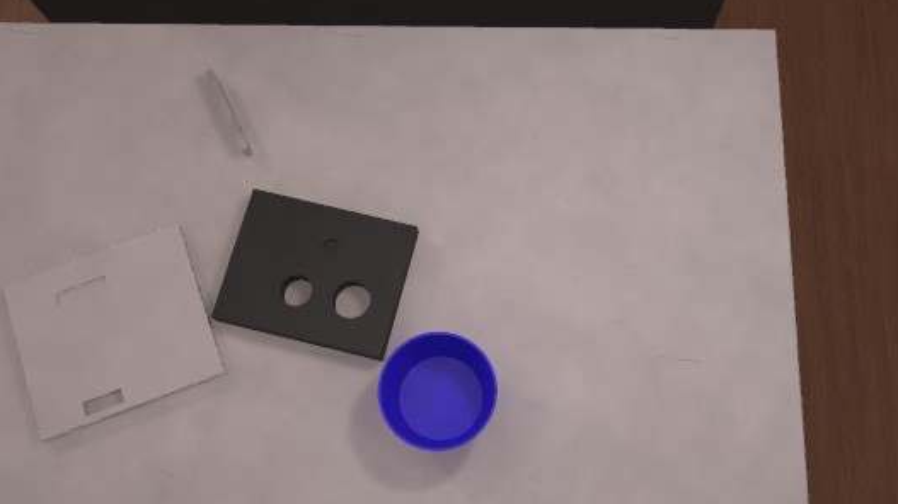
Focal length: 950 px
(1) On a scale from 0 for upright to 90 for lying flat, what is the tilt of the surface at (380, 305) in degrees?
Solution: 90 degrees
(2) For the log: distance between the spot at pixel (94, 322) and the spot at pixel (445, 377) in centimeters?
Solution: 38.2 cm
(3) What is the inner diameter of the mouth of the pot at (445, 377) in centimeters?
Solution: 11.5 cm
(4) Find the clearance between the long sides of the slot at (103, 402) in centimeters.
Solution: 1.5 cm
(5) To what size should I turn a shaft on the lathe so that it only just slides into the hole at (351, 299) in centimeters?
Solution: 4.1 cm
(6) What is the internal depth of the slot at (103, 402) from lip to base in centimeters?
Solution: 1.0 cm
